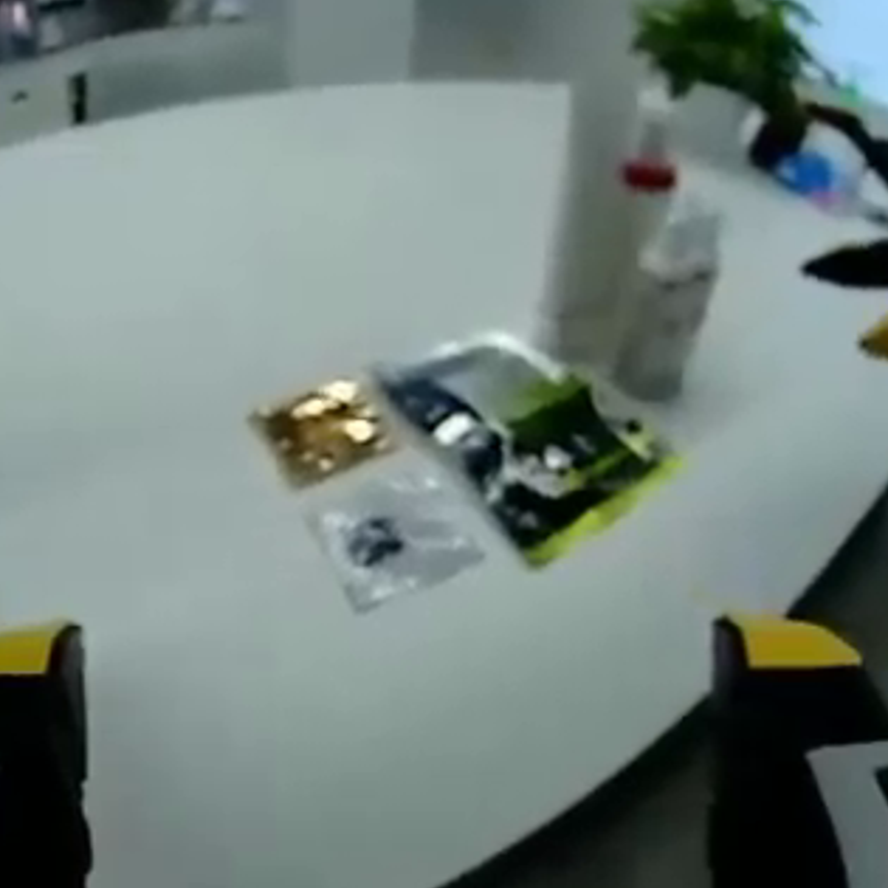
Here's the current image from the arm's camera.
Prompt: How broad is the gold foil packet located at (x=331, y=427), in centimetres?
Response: 6.4 centimetres.

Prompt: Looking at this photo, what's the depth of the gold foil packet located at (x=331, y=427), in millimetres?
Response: 328 millimetres.

